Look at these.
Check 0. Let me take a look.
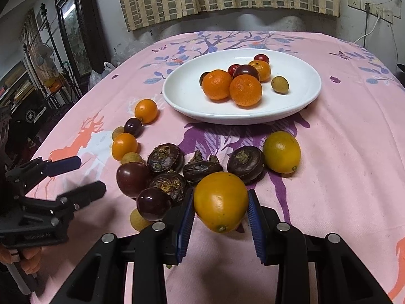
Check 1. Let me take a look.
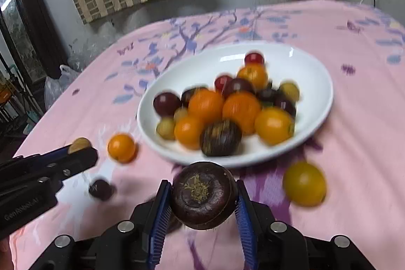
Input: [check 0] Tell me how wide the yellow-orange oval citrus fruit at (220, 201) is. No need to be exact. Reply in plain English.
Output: Roughly 4 centimeters.
